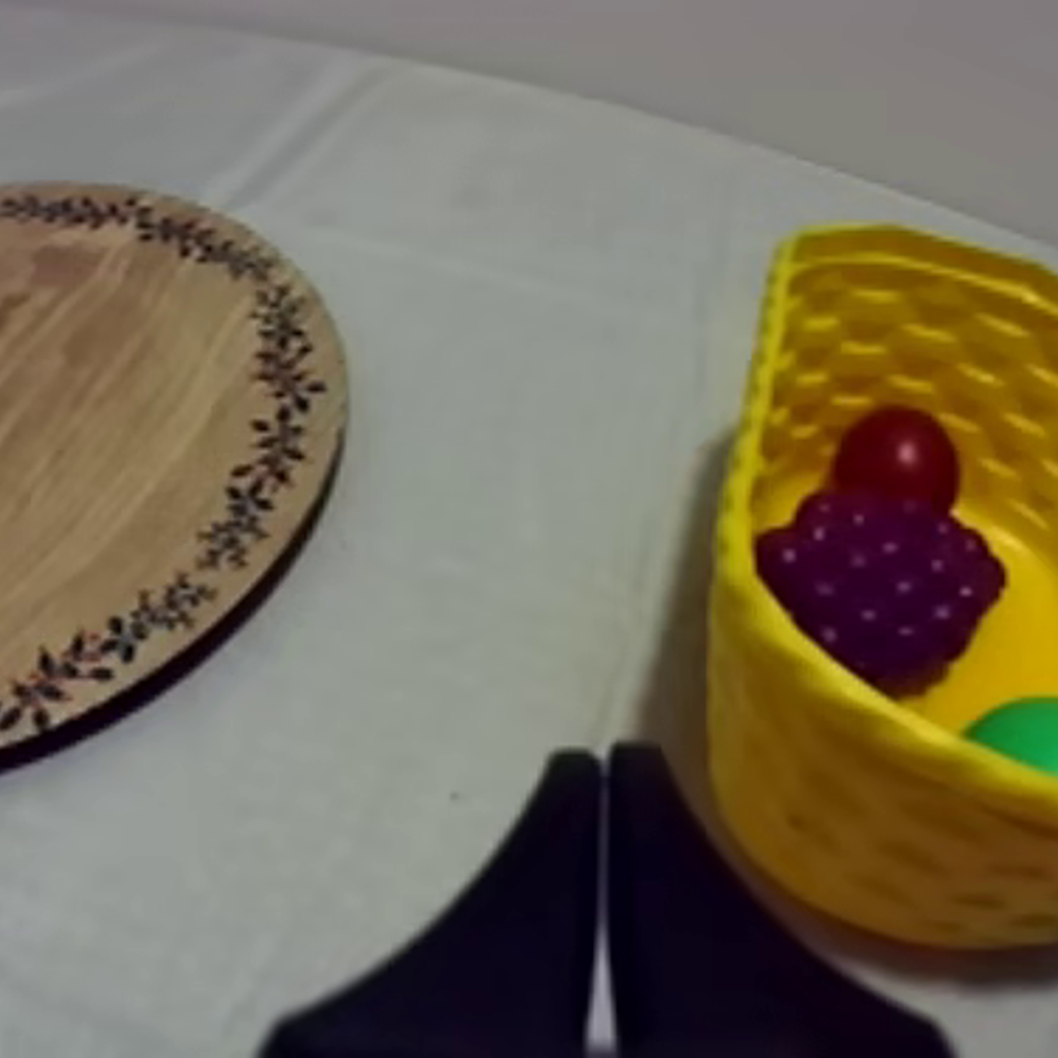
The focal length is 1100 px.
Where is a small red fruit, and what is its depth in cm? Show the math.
Pixel: (901, 454)
Edges: (841, 443), (957, 466)
Size in the image = √((957 − 841)² + (466 − 443)²) = 118 px
Real size ≈ 4.2 cm
Distance = focal length × real size / size in the image = 1100 × 4.2 / 118 = 39.2 cm
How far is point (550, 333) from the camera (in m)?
0.437
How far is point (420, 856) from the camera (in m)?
0.274
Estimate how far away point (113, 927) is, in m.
0.238
